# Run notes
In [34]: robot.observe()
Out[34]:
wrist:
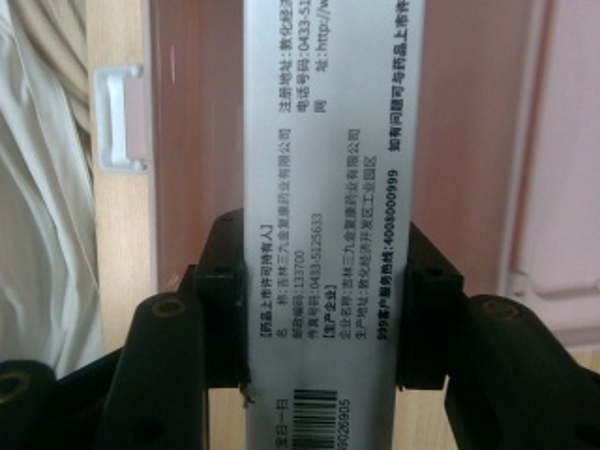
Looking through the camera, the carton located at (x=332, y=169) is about 7.4 centimetres away.
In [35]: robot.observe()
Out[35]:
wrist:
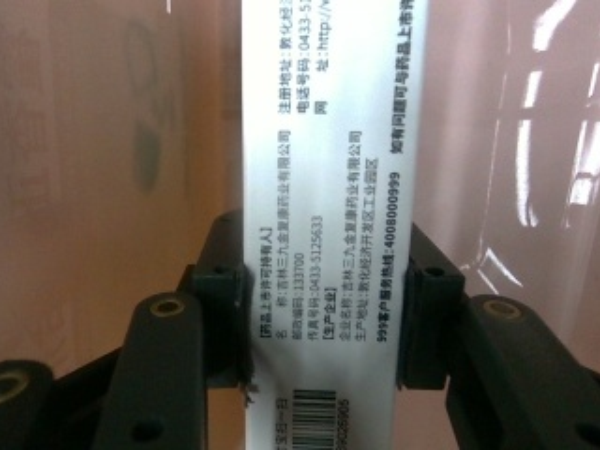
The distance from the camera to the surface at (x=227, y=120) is 15.8 centimetres.
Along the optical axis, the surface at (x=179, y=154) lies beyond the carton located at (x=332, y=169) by 8.6 centimetres.
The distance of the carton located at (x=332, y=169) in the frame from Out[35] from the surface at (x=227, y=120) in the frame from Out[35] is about 9.6 centimetres.
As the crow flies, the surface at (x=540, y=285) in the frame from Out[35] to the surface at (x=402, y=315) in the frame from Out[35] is 11.8 centimetres.
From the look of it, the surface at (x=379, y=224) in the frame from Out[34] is 7.7 centimetres from the camera.
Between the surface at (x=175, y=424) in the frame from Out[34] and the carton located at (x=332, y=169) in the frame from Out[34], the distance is 4.8 centimetres.
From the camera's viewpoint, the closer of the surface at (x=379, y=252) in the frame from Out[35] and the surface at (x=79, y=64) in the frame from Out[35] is the surface at (x=379, y=252) in the frame from Out[35].
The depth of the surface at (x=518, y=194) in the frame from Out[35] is 16.2 centimetres.
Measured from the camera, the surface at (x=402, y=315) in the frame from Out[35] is 8.2 centimetres away.
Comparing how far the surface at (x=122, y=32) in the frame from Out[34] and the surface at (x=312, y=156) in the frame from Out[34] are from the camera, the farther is the surface at (x=122, y=32) in the frame from Out[34].
